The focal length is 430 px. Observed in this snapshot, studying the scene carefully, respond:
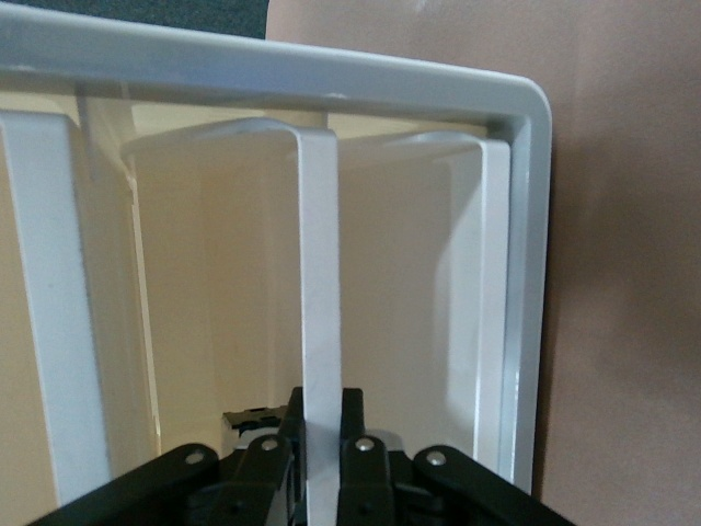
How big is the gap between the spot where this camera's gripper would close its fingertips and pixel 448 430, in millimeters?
55

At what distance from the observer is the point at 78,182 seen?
0.103 m

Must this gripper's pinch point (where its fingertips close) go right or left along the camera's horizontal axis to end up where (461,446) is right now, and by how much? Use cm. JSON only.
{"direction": "right", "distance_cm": 5.5}

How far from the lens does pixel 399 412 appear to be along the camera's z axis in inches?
8.86

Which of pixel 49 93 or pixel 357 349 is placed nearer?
pixel 49 93

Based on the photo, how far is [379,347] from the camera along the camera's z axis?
24.0 cm

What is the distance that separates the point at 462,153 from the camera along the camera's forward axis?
160mm

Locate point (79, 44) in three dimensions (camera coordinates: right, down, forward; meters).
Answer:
(-0.057, -0.047, 0.088)

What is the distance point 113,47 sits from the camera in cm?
9.0

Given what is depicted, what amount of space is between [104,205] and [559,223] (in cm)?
16.5

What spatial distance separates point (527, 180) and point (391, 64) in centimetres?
6.4

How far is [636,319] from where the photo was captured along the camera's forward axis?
13.5cm

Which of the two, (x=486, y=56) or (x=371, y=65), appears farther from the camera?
(x=486, y=56)

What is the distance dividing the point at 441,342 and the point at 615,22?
0.131 metres

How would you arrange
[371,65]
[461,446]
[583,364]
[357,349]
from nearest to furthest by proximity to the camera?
1. [371,65]
2. [583,364]
3. [461,446]
4. [357,349]

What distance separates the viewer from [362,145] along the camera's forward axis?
0.187 metres

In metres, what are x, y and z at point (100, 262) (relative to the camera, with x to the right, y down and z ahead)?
(-0.075, -0.002, 0.125)

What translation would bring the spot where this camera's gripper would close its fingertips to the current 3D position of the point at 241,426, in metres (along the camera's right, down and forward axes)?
(-0.037, 0.004, 0.013)

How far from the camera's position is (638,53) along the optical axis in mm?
131

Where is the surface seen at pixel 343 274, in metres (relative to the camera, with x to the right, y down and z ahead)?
(-0.007, 0.004, 0.276)

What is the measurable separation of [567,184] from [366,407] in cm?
17.0

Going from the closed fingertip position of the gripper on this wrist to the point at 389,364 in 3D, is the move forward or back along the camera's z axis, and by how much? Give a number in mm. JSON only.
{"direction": "forward", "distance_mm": 68}

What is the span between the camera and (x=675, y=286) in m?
0.124

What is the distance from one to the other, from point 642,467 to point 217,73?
17.0cm

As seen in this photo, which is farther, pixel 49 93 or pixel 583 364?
pixel 583 364

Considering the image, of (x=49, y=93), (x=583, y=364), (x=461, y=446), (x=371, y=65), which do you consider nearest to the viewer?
(x=49, y=93)

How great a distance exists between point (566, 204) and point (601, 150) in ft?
0.071
